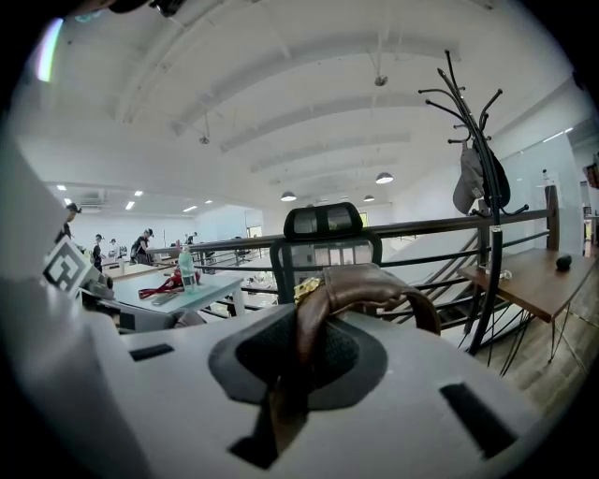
From where this photo was taken, how far away is the spot at 236,155?
a. 12.2 ft
b. 22.8 ft
-> a. 12.2 ft
In the actual world, the spot at 329,155 is how far from the spot at 343,140?
a. 2.2 ft
b. 1.5 ft
c. 3.2 ft
-> a. 2.2 ft
What distance is the spot at 276,131 from the camera at?
a. 10.1 ft
b. 18.5 ft
-> a. 10.1 ft
Give me the range from the camera to the spot at 329,155.
a. 13.3 ft
b. 22.9 ft
c. 39.3 ft
-> a. 13.3 ft
How far does the spot at 219,212 sit from the spot at 313,107?
a. 49.6 ft
b. 11.8 ft
c. 19.1 ft
d. 30.7 ft
-> c. 19.1 ft
